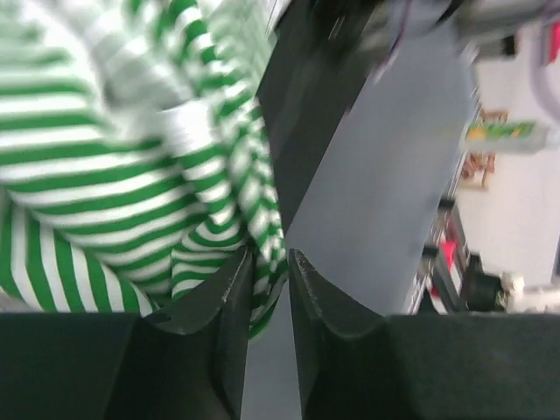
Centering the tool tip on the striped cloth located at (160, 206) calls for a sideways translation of 5 centimeters to the left.
